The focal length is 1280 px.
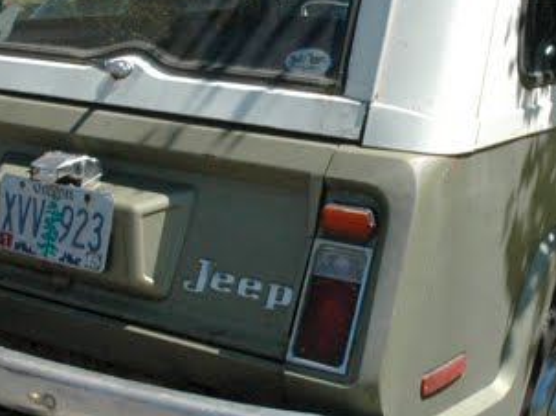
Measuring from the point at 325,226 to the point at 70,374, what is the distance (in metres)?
0.75

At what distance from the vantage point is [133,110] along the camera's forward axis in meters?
3.68

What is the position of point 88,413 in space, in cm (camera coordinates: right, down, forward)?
(-47, 52, 327)

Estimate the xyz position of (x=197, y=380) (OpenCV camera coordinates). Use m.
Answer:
(-0.21, 0.45, 3.40)

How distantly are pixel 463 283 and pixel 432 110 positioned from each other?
458 millimetres

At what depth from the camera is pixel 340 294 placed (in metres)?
3.16

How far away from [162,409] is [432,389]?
680mm

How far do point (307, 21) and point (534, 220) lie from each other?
2.86 ft

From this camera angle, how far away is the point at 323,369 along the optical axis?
124 inches

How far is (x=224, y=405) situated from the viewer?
10.1ft

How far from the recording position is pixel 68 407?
3304mm

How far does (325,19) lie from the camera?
360cm

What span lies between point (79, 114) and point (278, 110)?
25.7 inches

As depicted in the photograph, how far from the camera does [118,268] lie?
3.50 m

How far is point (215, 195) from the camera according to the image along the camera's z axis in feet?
11.3

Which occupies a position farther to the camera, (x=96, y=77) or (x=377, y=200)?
(x=96, y=77)

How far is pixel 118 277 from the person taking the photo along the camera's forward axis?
3504 millimetres

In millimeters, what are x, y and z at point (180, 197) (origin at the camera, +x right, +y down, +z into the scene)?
(-259, -30, 3466)

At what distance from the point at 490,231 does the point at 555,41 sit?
0.79 meters
